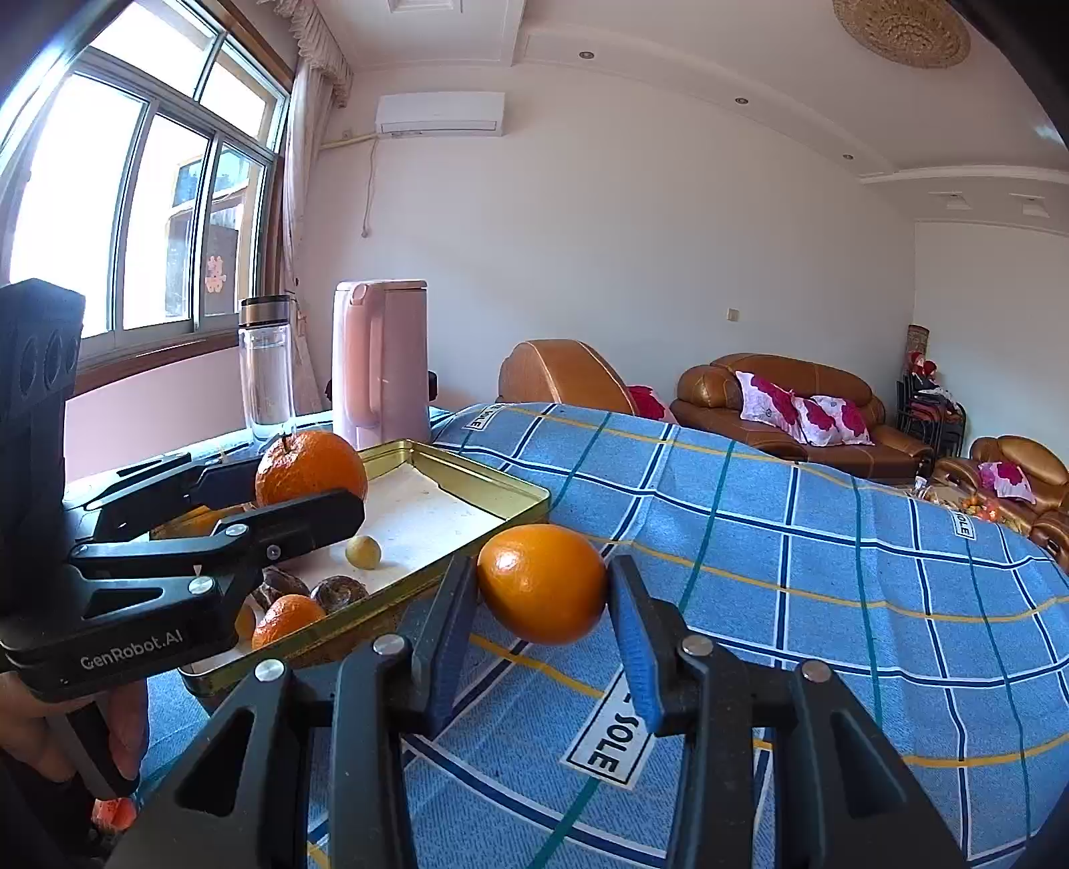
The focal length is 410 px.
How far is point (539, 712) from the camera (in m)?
0.181
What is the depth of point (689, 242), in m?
2.383
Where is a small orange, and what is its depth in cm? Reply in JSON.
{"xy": [543, 583], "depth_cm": 10.3}
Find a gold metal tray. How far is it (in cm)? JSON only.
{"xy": [510, 499], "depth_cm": 34.9}
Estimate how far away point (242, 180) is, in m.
1.359
